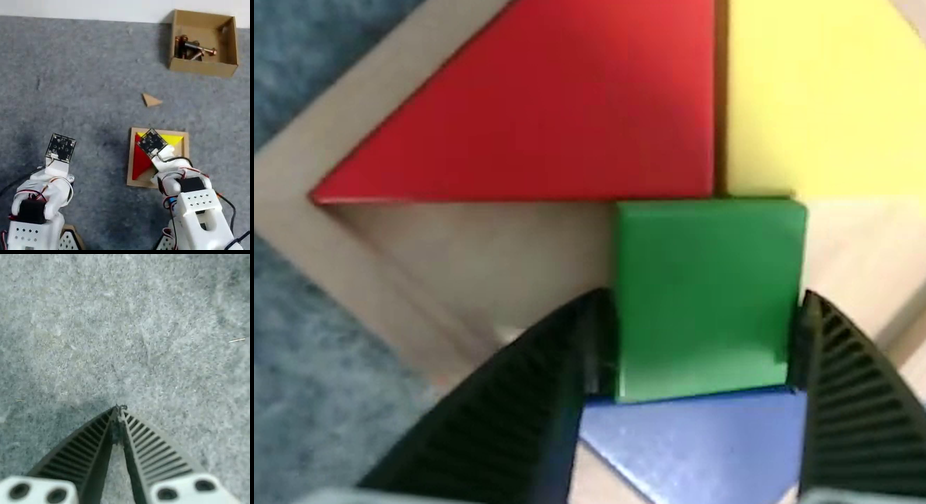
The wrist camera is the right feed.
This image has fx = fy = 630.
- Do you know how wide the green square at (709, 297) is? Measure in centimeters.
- Approximately 3.3 cm
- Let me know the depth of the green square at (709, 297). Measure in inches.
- Approximately 4.4 in
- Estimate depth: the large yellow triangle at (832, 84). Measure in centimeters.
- Approximately 12.2 cm
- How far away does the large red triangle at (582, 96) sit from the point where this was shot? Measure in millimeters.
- Approximately 111 mm
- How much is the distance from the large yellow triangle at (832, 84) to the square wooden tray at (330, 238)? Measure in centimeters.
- Approximately 9.5 cm
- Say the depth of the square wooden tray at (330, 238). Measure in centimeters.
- Approximately 10.9 cm
